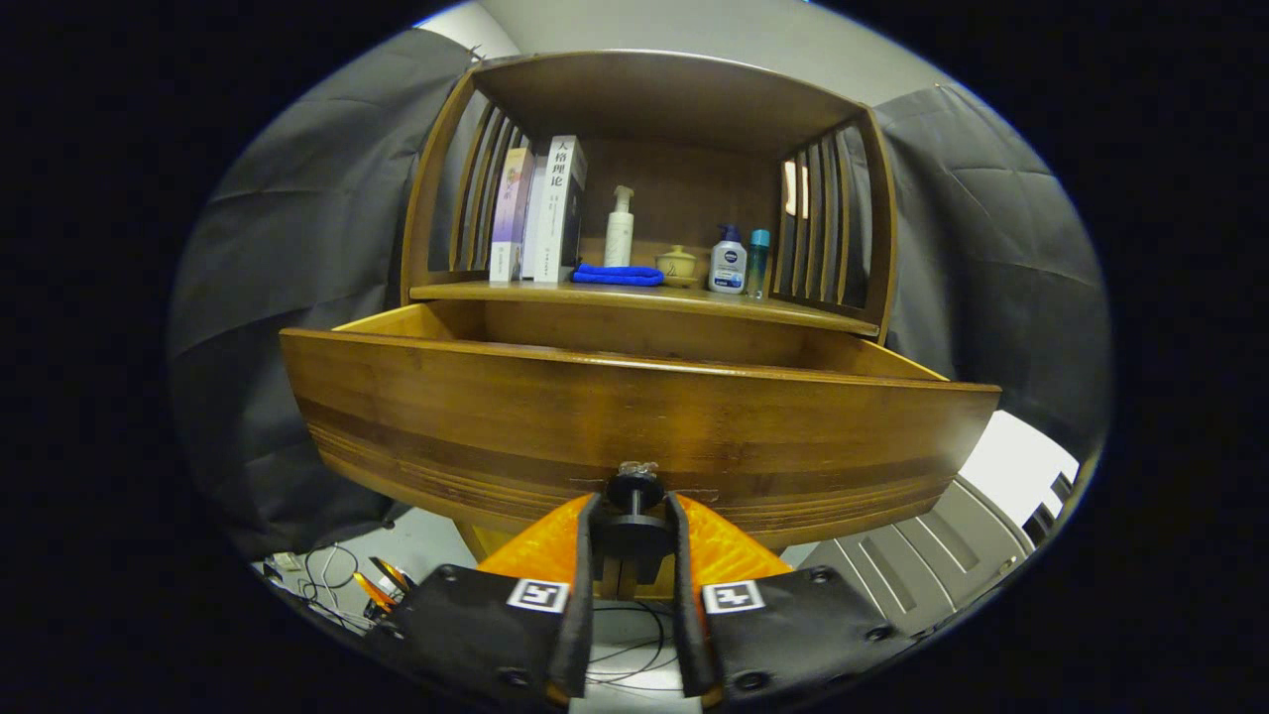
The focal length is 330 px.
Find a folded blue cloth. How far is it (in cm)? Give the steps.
Position in the image: (617, 275)
Edge pixels: (572, 273), (663, 277)
Size in pixels = √((663 - 572)² + (277 - 273)²) = 91 px
True size ≈ 13.2 cm
Distance = focal length × true size / size in pixels = 330 × 13.2 / 91 = 47.9 cm
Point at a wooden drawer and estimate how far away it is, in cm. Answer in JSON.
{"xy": [635, 416], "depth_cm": 14.5}
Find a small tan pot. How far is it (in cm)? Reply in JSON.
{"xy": [679, 266], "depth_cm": 50.8}
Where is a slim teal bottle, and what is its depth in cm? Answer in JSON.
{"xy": [758, 262], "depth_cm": 51.4}
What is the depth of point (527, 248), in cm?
43.2
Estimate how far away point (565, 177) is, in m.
0.36
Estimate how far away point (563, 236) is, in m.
0.41
